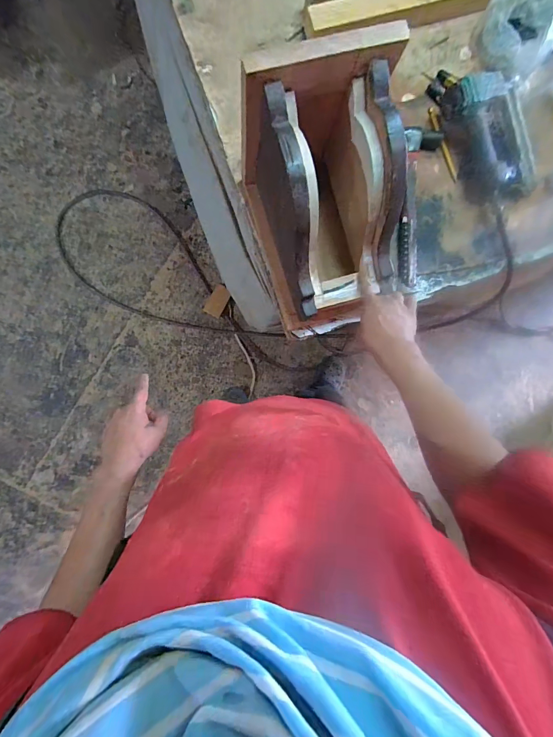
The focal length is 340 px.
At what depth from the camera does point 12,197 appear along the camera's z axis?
4.297 feet

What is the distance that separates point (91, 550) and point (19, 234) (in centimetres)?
136.9

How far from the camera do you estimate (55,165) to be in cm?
133.1

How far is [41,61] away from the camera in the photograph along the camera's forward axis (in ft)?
4.350

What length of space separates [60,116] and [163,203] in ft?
1.631

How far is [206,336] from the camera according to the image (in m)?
1.403

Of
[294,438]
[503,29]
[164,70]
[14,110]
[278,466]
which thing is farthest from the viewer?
[14,110]

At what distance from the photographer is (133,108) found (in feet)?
4.424

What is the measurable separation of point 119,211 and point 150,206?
0.119m

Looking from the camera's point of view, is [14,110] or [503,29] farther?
[14,110]

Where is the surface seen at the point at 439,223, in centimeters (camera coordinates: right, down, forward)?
(33.1, -29.5, 70.3)

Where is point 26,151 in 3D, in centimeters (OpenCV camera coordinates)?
(-95.8, -82.9, 131.9)

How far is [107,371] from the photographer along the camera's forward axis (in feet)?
4.519

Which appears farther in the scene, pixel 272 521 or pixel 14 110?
pixel 14 110

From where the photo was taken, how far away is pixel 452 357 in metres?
1.518

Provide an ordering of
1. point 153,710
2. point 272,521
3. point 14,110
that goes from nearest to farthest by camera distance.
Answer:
point 153,710 < point 272,521 < point 14,110

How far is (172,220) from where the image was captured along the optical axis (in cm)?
139.3

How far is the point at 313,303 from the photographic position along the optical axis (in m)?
0.575

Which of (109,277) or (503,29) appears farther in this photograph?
(109,277)

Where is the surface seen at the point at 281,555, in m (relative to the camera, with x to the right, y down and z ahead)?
(0.004, 0.128, 0.236)

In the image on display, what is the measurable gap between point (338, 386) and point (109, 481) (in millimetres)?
1076

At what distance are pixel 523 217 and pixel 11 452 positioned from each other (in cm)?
177.9

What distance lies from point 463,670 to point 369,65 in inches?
23.03
